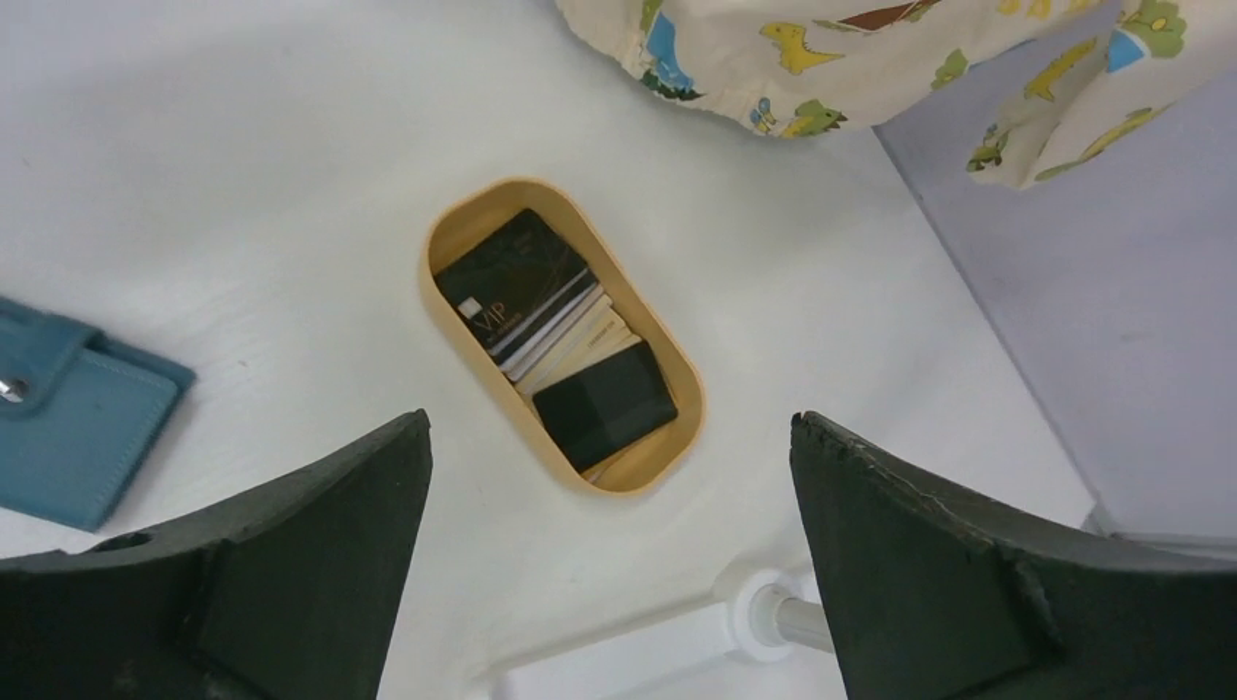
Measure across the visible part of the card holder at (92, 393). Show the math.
True size ~ 8.2 cm
Edge pixels: (42, 517), (99, 332)
Apparent size = sqrt((99 - 42)**2 + (517 - 332)**2) = 194 px
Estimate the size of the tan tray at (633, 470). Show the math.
True size ~ 19.0 cm
Edge pixels: (461, 203), (662, 477)
Apparent size = sqrt((662 - 461)**2 + (477 - 203)**2) = 340 px
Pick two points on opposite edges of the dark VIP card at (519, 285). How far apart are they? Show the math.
True size ~ 5.8 cm
Edge pixels: (485, 239), (545, 320)
Apparent size = sqrt((545 - 485)**2 + (320 - 239)**2) = 101 px
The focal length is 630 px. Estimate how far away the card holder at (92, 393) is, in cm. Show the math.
Distance from the camera = focal length * true size / apparent size = 630 * 8.2 / 194 = 26.6 cm
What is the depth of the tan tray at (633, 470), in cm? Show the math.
Distance from the camera = focal length * true size / apparent size = 630 * 19.0 / 340 = 35.2 cm
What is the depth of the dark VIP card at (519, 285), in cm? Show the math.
Distance from the camera = focal length * true size / apparent size = 630 * 5.8 / 101 = 36.2 cm
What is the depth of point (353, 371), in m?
0.338
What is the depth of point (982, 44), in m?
0.340
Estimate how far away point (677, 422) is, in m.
0.390
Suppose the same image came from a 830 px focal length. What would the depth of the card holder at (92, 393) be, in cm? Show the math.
Distance from the camera = focal length * true size / apparent size = 830 * 8.2 / 194 = 35.1 cm
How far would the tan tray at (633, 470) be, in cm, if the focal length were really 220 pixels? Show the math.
Distance from the camera = focal length * true size / apparent size = 220 * 19.0 / 340 = 12.3 cm
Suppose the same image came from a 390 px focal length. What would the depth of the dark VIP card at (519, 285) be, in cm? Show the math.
Distance from the camera = focal length * true size / apparent size = 390 * 5.8 / 101 = 22.4 cm
